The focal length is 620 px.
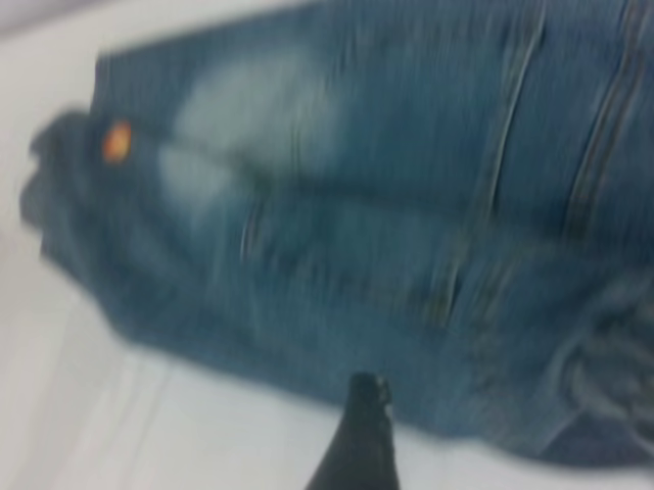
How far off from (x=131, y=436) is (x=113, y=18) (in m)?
0.34

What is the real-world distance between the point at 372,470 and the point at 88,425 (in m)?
0.40

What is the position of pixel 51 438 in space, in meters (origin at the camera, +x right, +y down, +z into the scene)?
(-0.200, 0.140, 0.465)

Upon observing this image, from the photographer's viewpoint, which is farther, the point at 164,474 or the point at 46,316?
the point at 46,316

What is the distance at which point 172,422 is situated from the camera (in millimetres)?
388

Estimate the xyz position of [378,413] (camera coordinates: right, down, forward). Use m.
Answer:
(0.010, 0.028, 0.106)

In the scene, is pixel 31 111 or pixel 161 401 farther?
pixel 31 111

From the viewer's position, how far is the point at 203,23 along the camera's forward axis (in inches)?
17.42

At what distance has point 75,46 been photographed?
0.56 m

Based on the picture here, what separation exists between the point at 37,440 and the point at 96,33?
0.34 meters

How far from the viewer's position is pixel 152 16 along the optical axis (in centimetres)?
48.4

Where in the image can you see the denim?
(409, 225)

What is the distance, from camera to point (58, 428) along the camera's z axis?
18.16 inches

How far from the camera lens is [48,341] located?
49.1cm

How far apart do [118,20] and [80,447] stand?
0.34 meters

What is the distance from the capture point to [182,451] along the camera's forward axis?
0.38 meters

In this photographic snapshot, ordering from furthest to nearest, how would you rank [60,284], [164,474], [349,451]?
[60,284]
[164,474]
[349,451]

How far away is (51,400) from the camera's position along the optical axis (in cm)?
47.4
